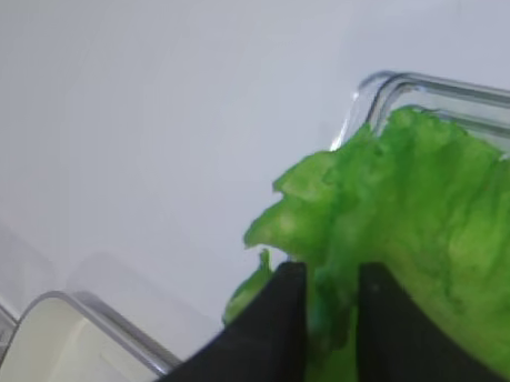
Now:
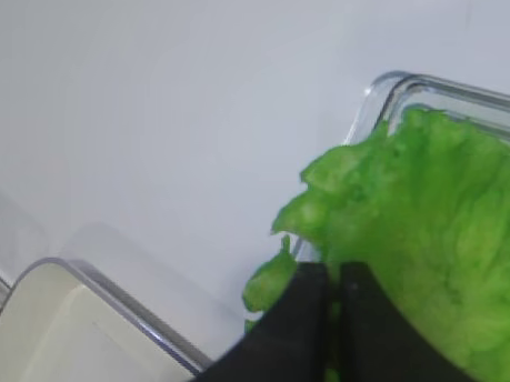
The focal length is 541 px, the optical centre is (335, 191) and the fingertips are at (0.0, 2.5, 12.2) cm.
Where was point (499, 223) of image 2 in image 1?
[496, 226]
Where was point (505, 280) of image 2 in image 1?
out of view
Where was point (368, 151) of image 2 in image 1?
[350, 156]
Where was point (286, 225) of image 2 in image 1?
[261, 238]
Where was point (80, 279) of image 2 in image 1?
[83, 313]
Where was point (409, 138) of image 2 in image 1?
[393, 140]
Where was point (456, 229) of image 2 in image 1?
[448, 232]
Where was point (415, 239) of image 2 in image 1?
[404, 243]
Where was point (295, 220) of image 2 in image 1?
[270, 232]
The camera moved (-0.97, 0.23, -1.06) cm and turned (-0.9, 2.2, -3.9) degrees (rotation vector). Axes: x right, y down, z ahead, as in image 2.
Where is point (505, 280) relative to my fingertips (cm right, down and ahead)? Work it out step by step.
Same point in image 1: out of view, so can't triangulate
Depth ≈ 16.0 cm
Right of the camera = (x - centre x) * depth / focal length = (505 - 335) * 16.0 / 541 = 5.0 cm
Down from the camera = (y - centre y) * depth / focal length = (280 - 191) * 16.0 / 541 = 2.6 cm
From the fingertips = (right, down, depth) - fingertips = (5.0, 2.6, 16.0) - (0.0, 2.5, 12.2) = (5.0, 0.1, 3.8) cm
Between the fingers? no
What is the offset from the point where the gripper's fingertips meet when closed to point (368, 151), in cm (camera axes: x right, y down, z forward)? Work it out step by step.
Same point in image 1: (350, 156)
Lens distortion: small
Without the rotation = (350, 156) rotated by (0.9, -2.2, 3.9) degrees = (332, 148)
Shift in x = 332 - 368 = -36 px
Pixels from centre = 332 - 335 = -3 px
Depth = (focal length * move right - pixels from centre * move ahead) / shift = (541 * (-0.97) - (-3) * (-1.06)) / (-36) = (-524.77 - 3.18) / (-36) = -527.95 / (-36) = 14.7 cm
Right of the camera = (x - centre x) * depth / focal length = (368 - 335) * 14.7 / 541 = 0.9 cm
Down from the camera = (y - centre y) * depth / focal length = (151 - 191) * 14.7 / 541 = -1.1 cm
From the fingertips = (right, down, depth) - fingertips = (0.9, -1.1, 14.7) - (0.0, 2.5, 12.2) = (0.9, -3.6, 2.5) cm
Between the fingers? no
